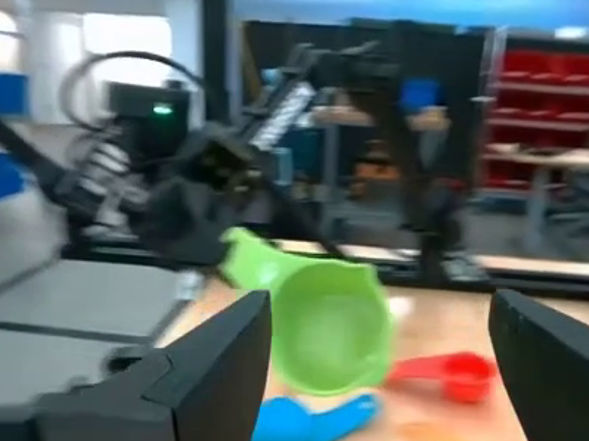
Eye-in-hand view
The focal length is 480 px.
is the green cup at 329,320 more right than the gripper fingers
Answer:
no
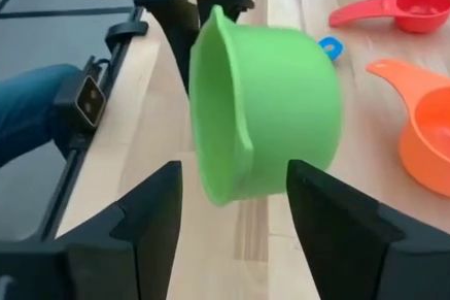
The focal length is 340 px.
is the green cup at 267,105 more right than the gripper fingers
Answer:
yes
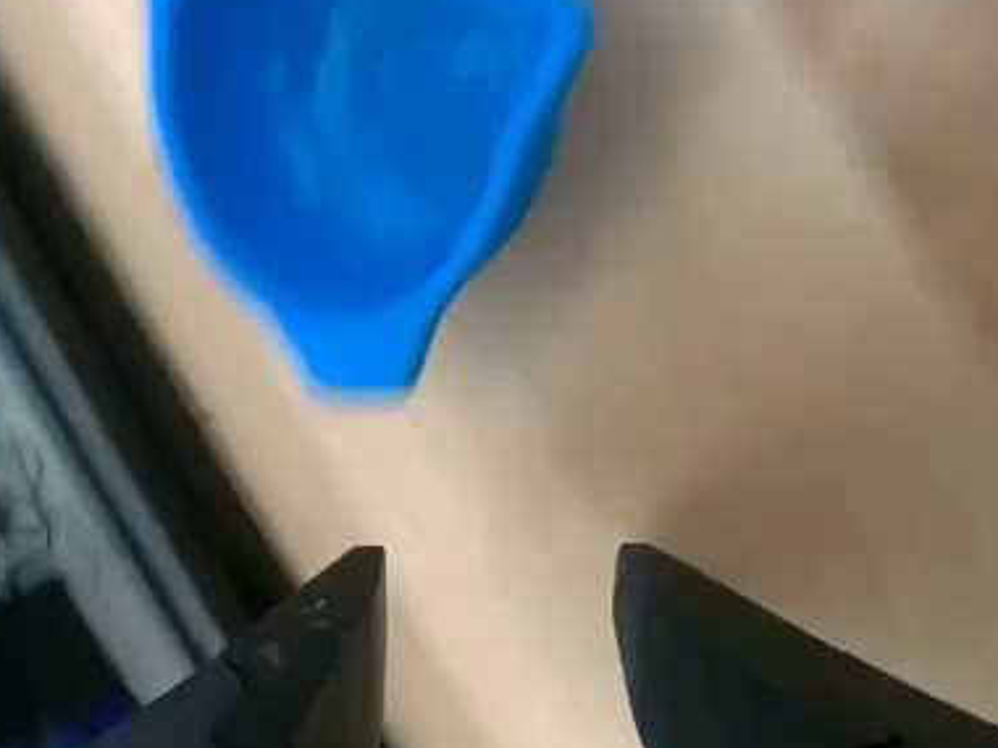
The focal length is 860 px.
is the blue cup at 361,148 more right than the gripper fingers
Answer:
no
